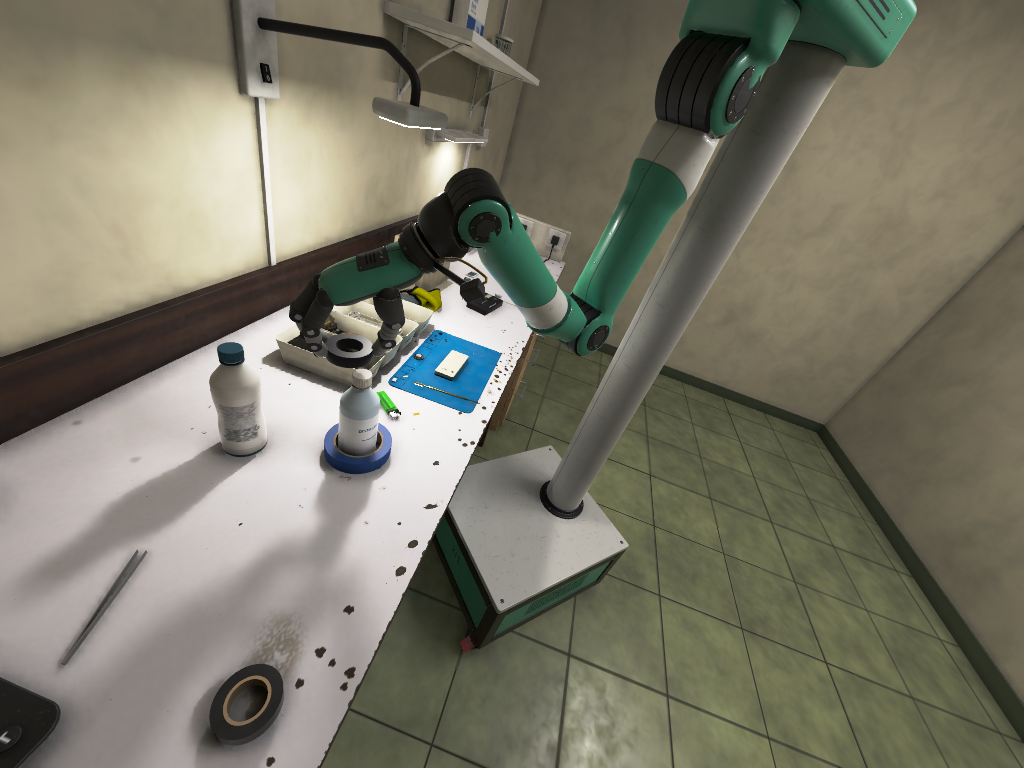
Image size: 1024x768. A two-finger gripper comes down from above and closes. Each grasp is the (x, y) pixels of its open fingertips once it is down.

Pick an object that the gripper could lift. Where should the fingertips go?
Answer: [[199, 368], [263, 368]]

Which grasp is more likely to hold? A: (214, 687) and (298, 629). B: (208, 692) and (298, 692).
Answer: B

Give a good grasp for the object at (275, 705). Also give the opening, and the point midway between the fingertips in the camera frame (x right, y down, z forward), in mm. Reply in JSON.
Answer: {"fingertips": [[199, 739], [293, 675]], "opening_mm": 83, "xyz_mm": [-270, 331, 401]}

